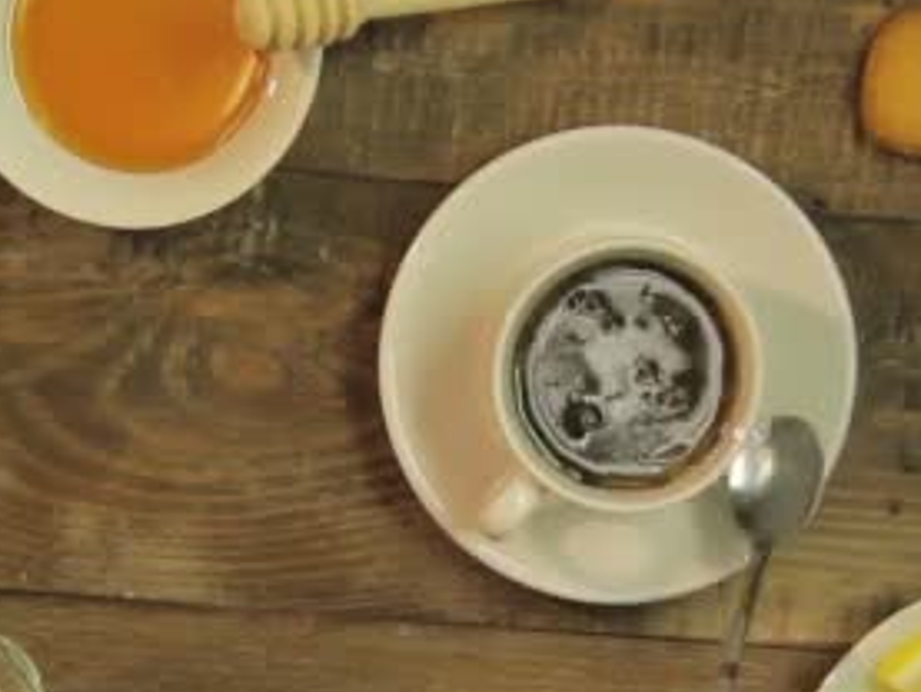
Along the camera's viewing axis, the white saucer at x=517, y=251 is 33.3 in out.
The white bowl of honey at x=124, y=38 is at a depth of 33.6 in.
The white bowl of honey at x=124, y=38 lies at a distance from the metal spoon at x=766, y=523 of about 9.3 in.
